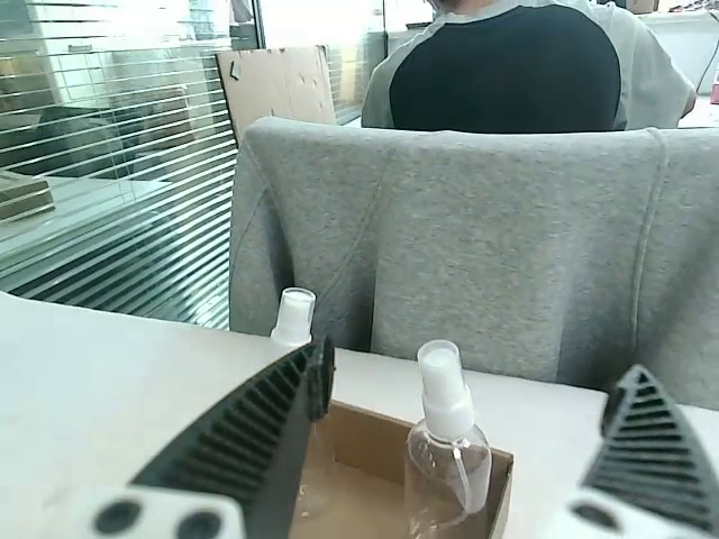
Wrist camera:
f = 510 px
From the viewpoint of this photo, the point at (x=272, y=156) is 50.3 cm away.
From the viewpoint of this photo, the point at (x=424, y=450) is 24.9 cm away.
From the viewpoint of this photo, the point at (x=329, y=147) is 45.2 cm away.
